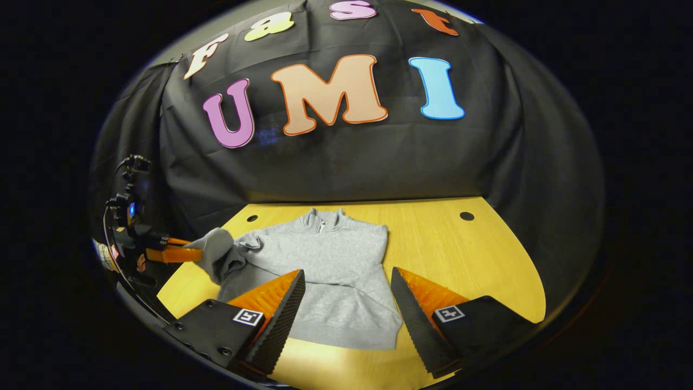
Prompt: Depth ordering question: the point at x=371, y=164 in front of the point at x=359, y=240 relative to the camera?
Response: No

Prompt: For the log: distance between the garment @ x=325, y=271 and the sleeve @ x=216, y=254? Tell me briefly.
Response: Just about 28.4 cm.

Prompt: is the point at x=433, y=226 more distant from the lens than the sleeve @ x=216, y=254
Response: Yes

